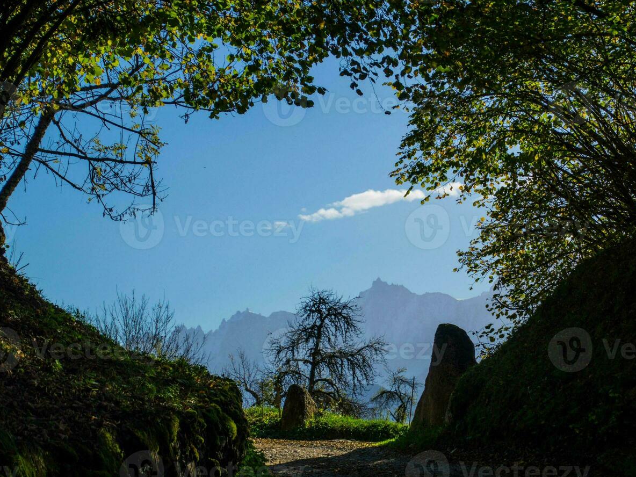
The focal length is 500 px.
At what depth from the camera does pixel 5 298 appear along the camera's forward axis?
5548mm

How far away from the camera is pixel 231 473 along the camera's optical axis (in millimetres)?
6072

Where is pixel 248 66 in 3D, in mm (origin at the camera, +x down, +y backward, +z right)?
(-2779, -8104, -1121)

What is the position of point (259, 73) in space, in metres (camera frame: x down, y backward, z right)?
(-2.73, -8.31, -0.97)

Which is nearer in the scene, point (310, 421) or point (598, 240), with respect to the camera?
point (598, 240)

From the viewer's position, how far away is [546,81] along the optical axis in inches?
462

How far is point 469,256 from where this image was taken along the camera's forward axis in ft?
50.5

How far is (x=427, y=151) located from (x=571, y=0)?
4.89 m

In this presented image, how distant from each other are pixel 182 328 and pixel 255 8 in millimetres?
20311

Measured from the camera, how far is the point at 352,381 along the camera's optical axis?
27010mm

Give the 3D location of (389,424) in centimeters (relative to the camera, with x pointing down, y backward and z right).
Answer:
(691, -1843, 267)

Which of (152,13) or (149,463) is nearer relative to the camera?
(149,463)

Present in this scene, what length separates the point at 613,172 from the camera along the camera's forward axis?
11722mm

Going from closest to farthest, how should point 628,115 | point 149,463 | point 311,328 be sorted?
point 149,463 → point 628,115 → point 311,328

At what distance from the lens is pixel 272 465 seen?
10.7 meters

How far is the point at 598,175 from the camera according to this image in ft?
40.7

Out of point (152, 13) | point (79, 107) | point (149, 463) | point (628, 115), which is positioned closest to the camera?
point (149, 463)

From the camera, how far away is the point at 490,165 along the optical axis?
542 inches

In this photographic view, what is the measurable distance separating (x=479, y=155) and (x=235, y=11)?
6.85 m

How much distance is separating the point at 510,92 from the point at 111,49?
348 inches

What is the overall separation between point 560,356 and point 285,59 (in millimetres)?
7534

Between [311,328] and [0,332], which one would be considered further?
[311,328]

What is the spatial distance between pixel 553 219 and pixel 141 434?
12.4 metres
